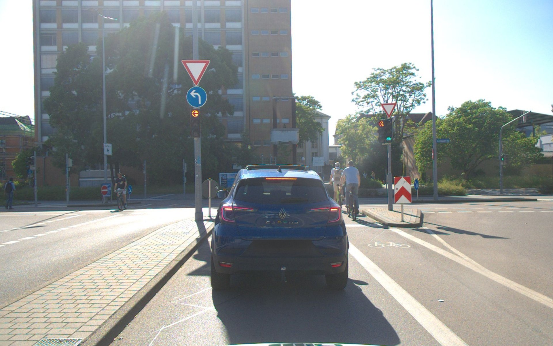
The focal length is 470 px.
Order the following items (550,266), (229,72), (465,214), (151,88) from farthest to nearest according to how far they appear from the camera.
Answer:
(229,72)
(151,88)
(465,214)
(550,266)

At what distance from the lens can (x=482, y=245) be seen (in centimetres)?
986

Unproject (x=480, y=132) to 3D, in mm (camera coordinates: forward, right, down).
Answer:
(42324, 18160, -3242)

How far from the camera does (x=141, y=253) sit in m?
8.21

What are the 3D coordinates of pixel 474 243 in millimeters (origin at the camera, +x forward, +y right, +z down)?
(10123, 4214, 1518)

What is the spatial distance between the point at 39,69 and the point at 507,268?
84.5 m

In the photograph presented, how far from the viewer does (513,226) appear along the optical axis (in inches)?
514

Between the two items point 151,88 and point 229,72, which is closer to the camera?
point 151,88

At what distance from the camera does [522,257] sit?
849cm

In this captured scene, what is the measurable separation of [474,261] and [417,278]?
1.89 m

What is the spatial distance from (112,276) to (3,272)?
2.41m

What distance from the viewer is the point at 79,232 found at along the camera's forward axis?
12683 mm

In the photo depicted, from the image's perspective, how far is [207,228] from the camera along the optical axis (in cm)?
1179

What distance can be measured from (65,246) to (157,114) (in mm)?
41602

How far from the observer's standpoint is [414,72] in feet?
227

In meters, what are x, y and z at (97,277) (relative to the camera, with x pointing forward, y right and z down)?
(6.30, -2.49, 1.38)

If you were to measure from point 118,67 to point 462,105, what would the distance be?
121 feet

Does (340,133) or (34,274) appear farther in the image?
(340,133)

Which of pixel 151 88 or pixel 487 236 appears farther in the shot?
pixel 151 88

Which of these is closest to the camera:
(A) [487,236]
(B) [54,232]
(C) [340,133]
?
(A) [487,236]

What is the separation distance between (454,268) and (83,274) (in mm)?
5686

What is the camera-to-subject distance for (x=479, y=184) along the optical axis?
149 ft

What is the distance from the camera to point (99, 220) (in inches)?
655
